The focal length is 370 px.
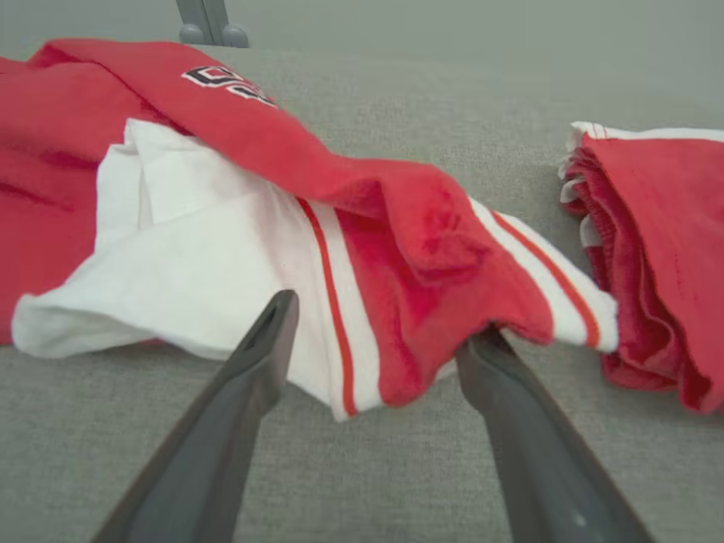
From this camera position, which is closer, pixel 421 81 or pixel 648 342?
pixel 648 342

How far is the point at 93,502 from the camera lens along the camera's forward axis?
0.419ft

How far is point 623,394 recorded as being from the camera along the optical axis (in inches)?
6.34

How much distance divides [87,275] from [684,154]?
262 millimetres

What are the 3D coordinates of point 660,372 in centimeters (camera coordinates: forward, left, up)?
(13.4, -10.9, -3.7)

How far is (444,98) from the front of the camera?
273 mm

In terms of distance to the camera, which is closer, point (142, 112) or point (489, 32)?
point (142, 112)

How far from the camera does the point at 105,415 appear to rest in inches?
5.53

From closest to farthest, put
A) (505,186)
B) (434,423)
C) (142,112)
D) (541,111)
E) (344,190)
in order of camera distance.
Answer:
(344,190), (434,423), (142,112), (505,186), (541,111)

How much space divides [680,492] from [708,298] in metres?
0.08

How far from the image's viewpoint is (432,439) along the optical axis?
0.15 meters

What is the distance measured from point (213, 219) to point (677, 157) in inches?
8.45

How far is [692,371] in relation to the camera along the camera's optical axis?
0.406ft

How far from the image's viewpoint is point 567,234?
8.09 inches

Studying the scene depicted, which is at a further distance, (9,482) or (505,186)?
(505,186)

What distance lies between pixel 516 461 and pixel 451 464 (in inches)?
3.38

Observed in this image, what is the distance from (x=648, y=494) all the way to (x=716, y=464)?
0.123ft

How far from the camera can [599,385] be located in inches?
6.39

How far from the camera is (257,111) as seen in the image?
160 mm

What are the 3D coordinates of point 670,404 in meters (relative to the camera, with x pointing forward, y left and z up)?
(0.160, -0.135, -0.058)

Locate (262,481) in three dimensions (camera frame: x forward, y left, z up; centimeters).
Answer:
(13.5, 3.6, -7.7)

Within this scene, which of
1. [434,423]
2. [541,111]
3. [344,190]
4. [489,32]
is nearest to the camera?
[344,190]

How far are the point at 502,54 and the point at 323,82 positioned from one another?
0.45 metres
